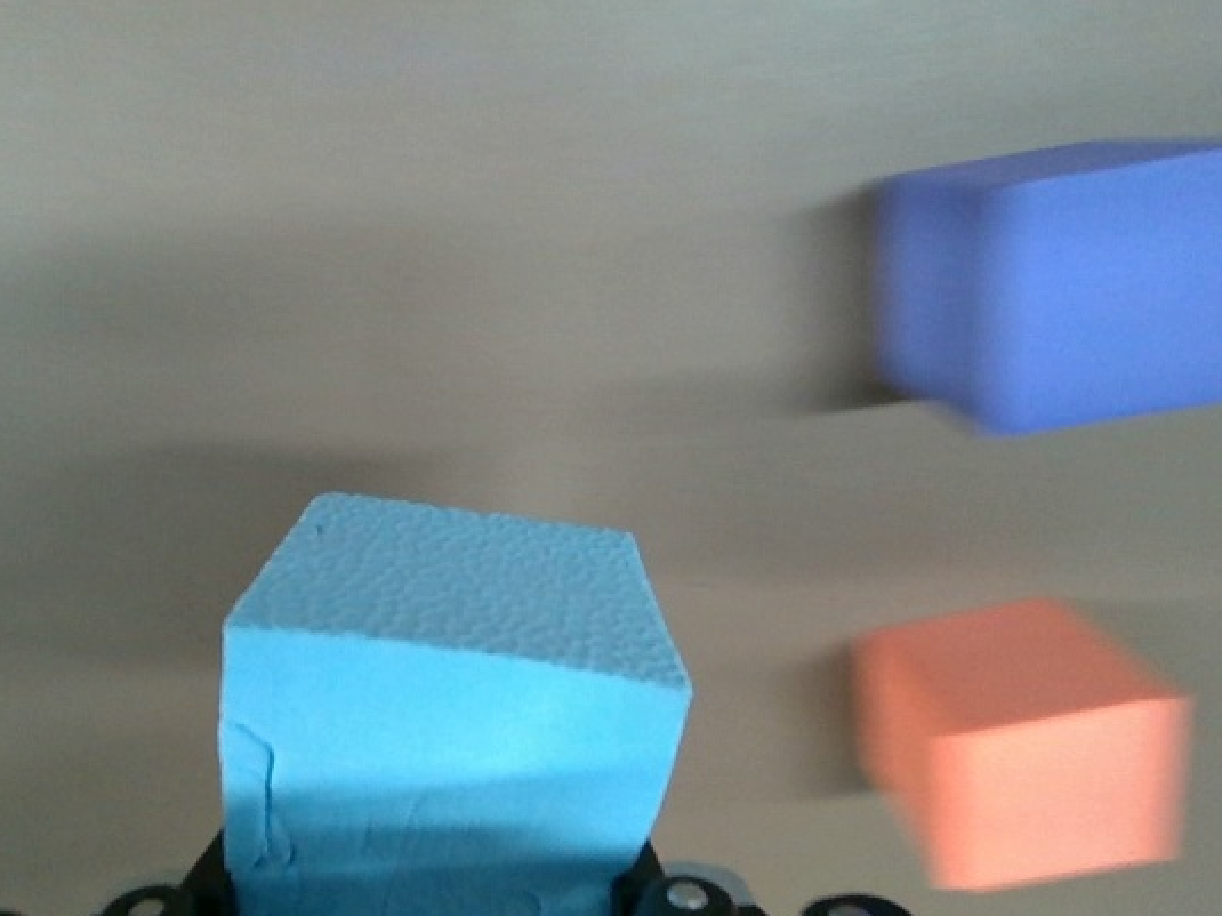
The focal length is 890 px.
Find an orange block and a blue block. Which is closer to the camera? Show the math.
Orange block: pixel (1022, 741), depth: about 25.3 cm
Blue block: pixel (448, 775), depth: about 11.7 cm
Depths: 11.7 < 25.3
Answer: blue block
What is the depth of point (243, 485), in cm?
28.3
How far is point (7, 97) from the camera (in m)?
0.238
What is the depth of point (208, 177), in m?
0.247
